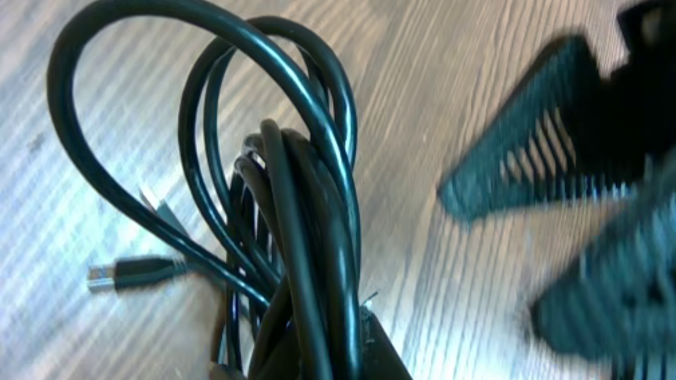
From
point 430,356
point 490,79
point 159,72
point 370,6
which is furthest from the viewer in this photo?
point 490,79

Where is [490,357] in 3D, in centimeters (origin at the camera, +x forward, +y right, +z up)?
(31.0, 10.9, -11.9)

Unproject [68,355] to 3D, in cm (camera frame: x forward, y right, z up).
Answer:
(21.8, -13.3, -8.2)

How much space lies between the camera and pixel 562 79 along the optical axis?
0.496ft

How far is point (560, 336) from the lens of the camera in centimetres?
8.7

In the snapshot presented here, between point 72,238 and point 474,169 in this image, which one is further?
point 72,238

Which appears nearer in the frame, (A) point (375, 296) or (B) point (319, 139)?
(B) point (319, 139)

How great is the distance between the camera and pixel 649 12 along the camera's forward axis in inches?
5.59

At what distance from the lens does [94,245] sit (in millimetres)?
235

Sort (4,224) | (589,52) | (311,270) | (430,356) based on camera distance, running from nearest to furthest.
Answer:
1. (311,270)
2. (589,52)
3. (4,224)
4. (430,356)

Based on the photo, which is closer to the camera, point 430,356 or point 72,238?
point 72,238

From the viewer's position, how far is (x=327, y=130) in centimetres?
7.8

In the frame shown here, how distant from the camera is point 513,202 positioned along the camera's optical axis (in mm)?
161

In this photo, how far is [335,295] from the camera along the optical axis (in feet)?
0.229

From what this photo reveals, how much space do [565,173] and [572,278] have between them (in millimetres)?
87

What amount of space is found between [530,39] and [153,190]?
0.373 meters

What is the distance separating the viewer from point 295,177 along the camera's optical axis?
77 mm

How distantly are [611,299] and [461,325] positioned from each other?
0.238 metres

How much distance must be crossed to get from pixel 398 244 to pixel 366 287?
0.129 feet

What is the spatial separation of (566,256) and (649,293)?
307 mm

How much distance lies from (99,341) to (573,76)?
0.813 feet

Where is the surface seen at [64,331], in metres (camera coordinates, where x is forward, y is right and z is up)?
(0.220, -0.137, -0.071)

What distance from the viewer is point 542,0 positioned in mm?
446
